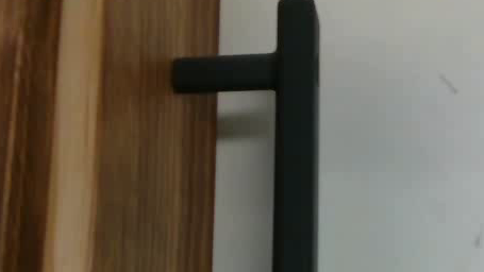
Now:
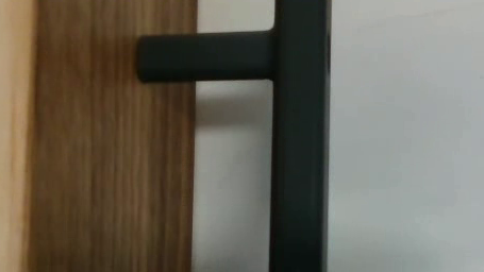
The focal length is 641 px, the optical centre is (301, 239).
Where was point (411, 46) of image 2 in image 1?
out of view
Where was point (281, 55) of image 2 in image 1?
moved
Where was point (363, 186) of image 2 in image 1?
out of view
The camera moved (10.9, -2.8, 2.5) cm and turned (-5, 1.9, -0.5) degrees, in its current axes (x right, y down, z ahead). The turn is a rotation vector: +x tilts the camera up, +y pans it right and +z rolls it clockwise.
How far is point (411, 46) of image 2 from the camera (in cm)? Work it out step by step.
Match in image 1: out of view, so can't triangulate
Depth by eye ≈ 23.4 cm
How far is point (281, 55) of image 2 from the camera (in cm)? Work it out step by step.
Match in image 1: it moved, so can't triangulate
Depth by eye ≈ 17.3 cm
